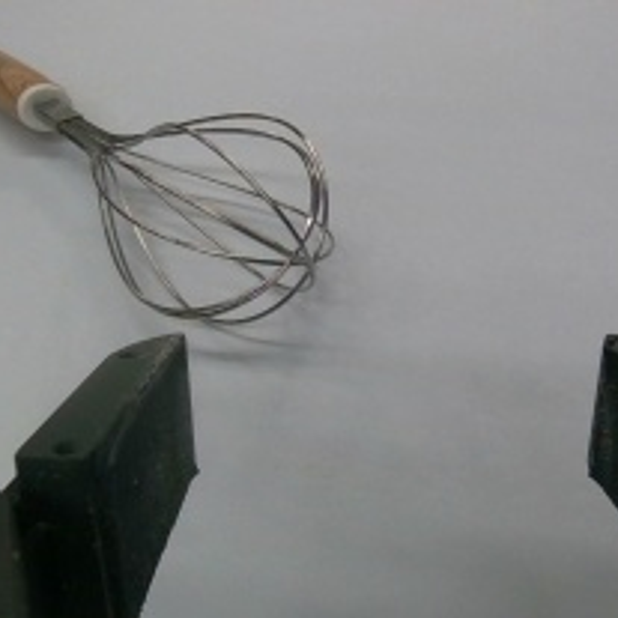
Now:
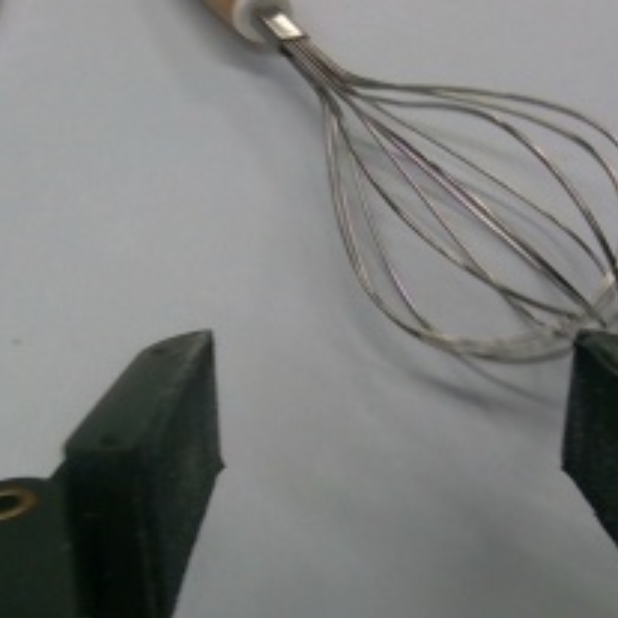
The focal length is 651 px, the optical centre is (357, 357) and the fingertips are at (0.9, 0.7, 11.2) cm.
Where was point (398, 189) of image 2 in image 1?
[160, 215]
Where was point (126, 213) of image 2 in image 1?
out of view
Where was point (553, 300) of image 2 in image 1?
[270, 255]
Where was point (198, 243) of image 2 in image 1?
[0, 295]
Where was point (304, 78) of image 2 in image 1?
[82, 149]
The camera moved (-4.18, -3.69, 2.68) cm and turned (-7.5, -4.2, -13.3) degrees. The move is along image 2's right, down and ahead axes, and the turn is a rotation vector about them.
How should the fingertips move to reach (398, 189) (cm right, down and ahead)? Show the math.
In image 1: (160, 215)
Lens distortion: small
Corrected for the turn = (160, 215) rotated by (7.5, 4.2, 13.3) degrees = (252, 89)
Disparity in x = 252 - 398 = -146 px
Pixels from centre = 252 - 357 = -105 px
Depth = (focal length × move right - pixels from centre × move ahead) / disparity = (651 × (-4.18) - (-105) × 2.68) / (-146) = (-2721.18 - (-281.4)) / (-146) = -2439.78 / (-146) = 16.7 cm
Right of the camera = (x - centre x) × depth / focal length = (398 - 357) × 16.7 / 651 = 1.1 cm
Down from the camera = (y - centre y) × depth / focal length = (189 - 357) × 16.7 / 651 = -4.3 cm
Offset = (right, down, depth) - fingertips = (1.1, -4.3, 16.7) - (0.9, 0.7, 11.2) = (0.2, -5.0, 5.5) cm
Between the fingers? no
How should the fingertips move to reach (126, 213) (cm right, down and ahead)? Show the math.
In image 1: out of view, so can't triangulate
Depth ≈ 17.4 cm
Right of the camera = (x - centre x) × depth / focal length = (126 - 357) × 17.4 / 651 = -6.2 cm
Down from the camera = (y - centre y) × depth / focal length = (213 - 357) × 17.4 / 651 = -3.8 cm
Offset = (right, down, depth) - fingertips = (-6.2, -3.8, 17.4) - (0.9, 0.7, 11.2) = (-7.1, -4.5, 6.2) cm
Between the fingers? no
